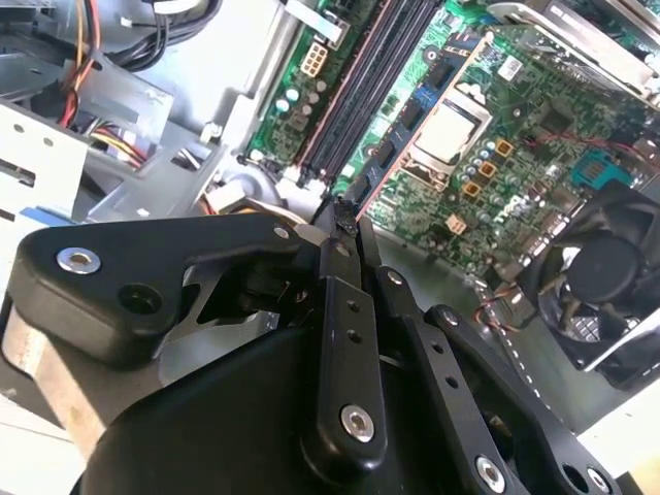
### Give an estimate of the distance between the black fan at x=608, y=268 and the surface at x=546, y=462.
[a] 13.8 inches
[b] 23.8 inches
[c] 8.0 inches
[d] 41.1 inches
[c] 8.0 inches

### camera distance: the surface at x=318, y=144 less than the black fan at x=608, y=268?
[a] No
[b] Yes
[a] No

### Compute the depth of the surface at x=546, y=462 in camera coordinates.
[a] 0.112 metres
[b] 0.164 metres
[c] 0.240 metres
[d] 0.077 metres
[d] 0.077 metres

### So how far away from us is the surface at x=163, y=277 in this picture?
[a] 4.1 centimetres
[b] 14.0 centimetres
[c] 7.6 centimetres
[c] 7.6 centimetres

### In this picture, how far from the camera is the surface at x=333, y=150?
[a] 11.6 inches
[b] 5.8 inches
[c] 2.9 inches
[a] 11.6 inches

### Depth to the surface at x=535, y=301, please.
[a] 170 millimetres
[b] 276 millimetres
[b] 276 millimetres

